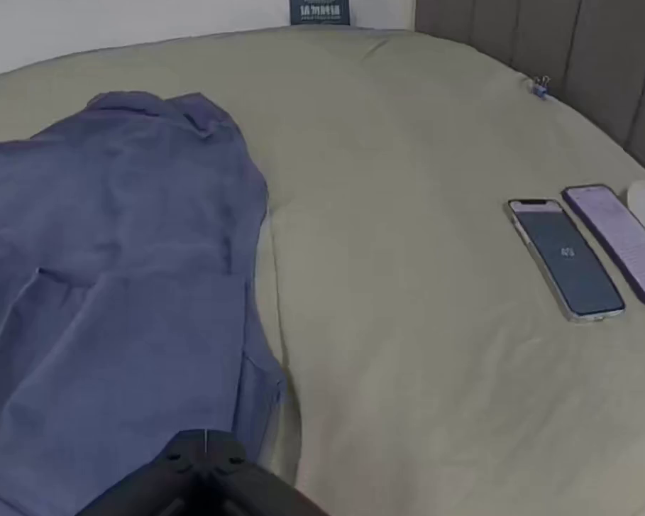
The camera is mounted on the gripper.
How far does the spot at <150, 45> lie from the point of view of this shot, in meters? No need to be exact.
0.91

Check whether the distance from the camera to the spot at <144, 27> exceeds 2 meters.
no

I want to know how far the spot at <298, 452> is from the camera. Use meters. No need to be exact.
0.21

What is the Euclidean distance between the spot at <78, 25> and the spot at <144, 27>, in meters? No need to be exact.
0.20

